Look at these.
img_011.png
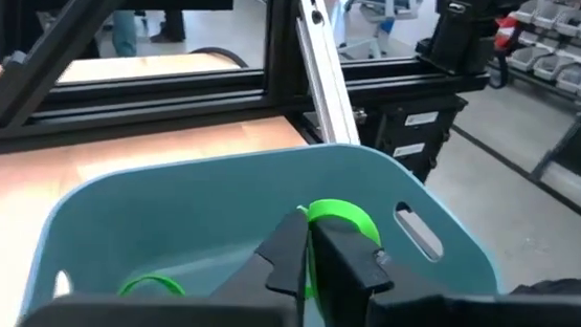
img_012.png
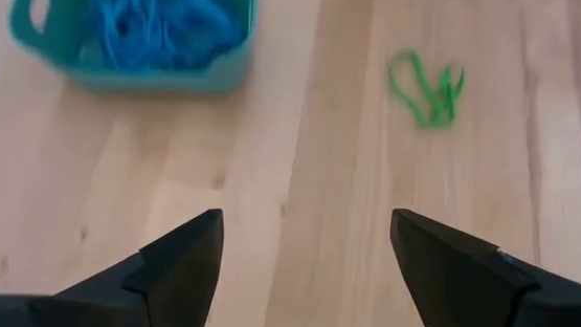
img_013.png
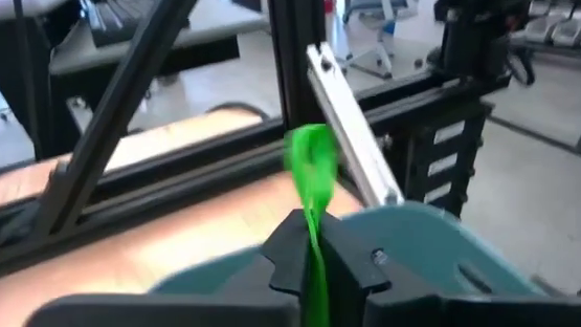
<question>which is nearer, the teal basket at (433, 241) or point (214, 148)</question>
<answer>the teal basket at (433, 241)</answer>
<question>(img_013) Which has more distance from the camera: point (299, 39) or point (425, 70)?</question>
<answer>point (425, 70)</answer>
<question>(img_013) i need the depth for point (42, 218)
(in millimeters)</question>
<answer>approx. 232 mm</answer>
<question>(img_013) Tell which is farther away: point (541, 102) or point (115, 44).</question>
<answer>point (541, 102)</answer>
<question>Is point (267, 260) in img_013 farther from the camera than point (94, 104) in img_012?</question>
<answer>no</answer>
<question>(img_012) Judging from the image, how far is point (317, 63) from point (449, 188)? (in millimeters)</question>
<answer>approx. 145 mm</answer>
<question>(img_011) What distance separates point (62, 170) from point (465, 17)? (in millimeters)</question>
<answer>approx. 415 mm</answer>
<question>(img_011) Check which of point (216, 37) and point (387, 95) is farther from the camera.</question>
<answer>point (216, 37)</answer>
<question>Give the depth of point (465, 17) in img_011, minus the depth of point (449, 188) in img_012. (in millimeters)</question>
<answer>119 mm</answer>
